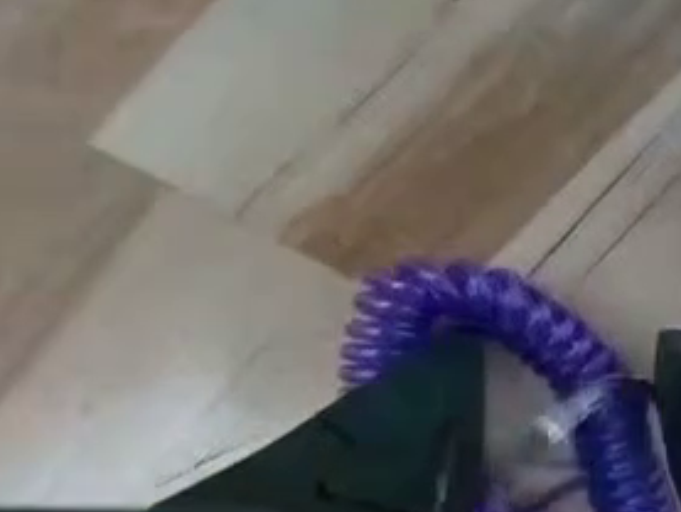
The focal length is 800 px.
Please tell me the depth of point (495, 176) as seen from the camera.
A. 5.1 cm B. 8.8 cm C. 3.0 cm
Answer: B.
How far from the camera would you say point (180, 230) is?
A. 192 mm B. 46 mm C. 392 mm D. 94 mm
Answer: D.
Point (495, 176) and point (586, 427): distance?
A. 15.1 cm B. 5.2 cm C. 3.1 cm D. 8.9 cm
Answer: C.
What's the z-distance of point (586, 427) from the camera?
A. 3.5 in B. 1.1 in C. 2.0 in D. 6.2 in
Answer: A.
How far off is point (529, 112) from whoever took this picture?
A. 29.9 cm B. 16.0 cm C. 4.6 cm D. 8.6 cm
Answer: D.
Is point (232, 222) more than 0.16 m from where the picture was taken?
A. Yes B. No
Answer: B.
